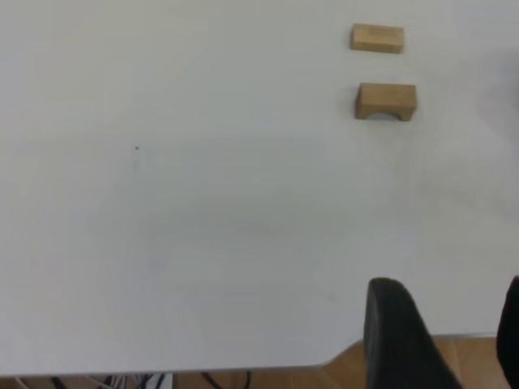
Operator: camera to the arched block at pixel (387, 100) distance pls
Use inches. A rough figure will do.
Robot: It's 22 in away.
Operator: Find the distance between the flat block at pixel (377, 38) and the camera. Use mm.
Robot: About 611 mm.
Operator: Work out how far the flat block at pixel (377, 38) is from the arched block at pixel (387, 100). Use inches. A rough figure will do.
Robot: Roughly 4 in.
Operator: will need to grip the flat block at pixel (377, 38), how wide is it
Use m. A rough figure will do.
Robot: Roughly 0.03 m.
